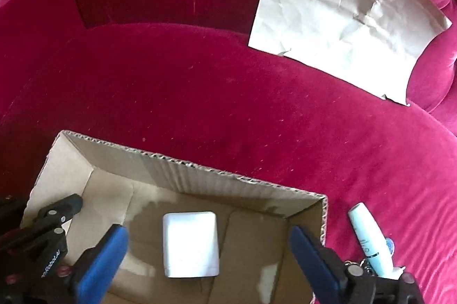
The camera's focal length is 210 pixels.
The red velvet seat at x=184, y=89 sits 9 inches from the camera.
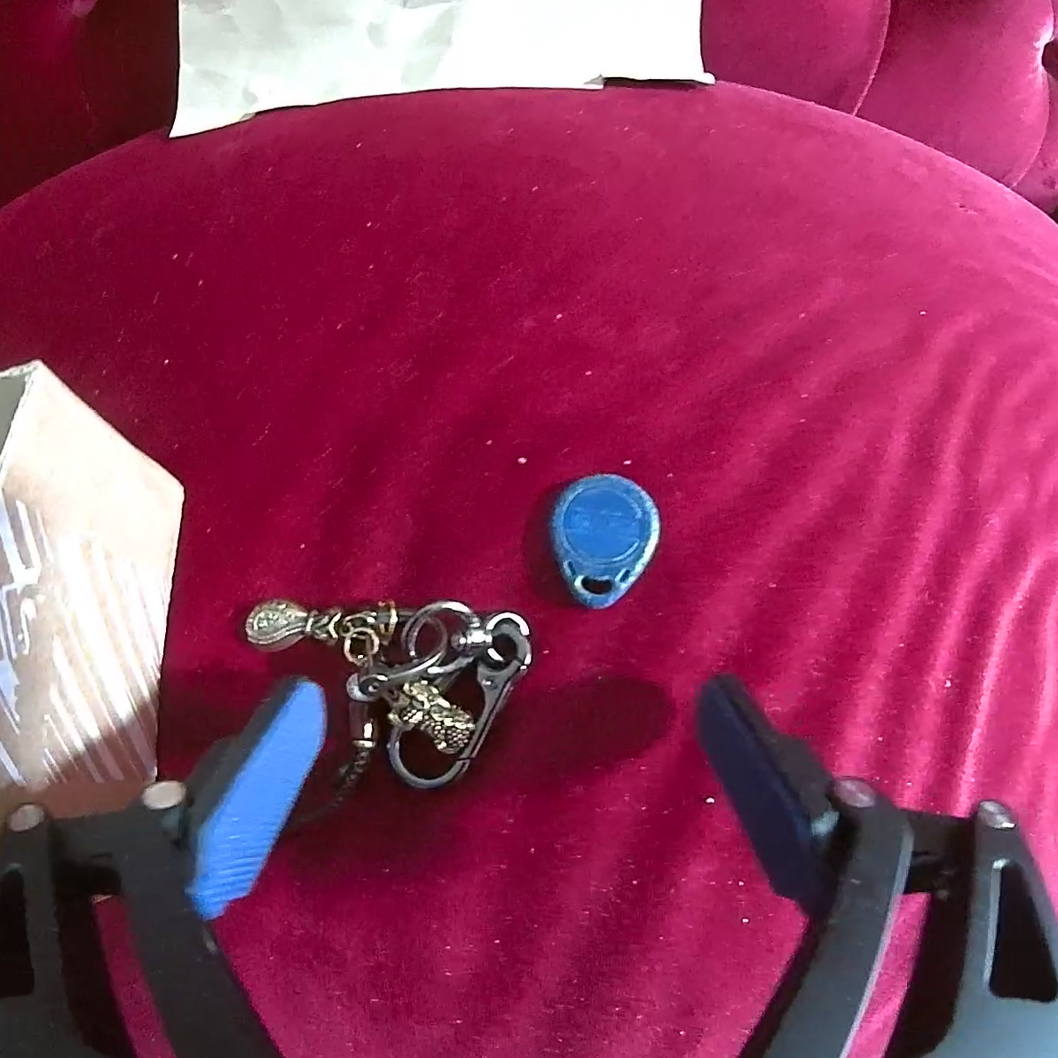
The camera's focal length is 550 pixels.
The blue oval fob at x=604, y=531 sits 5 inches from the camera.
